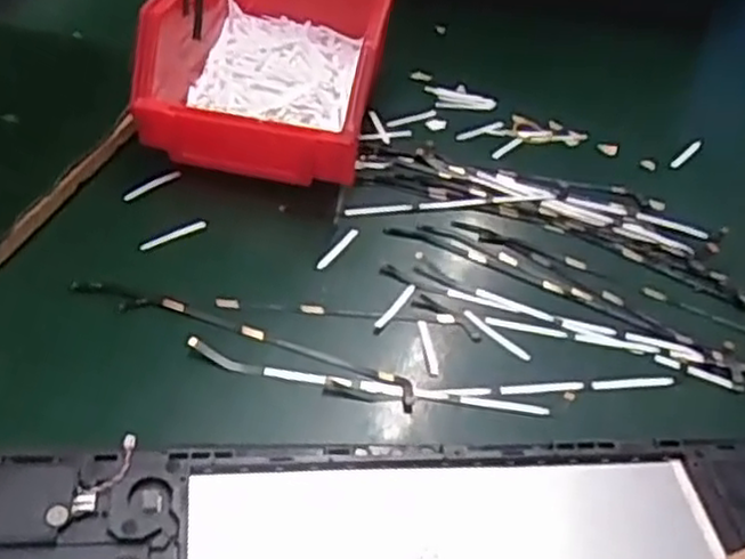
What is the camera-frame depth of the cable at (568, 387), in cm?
29.7
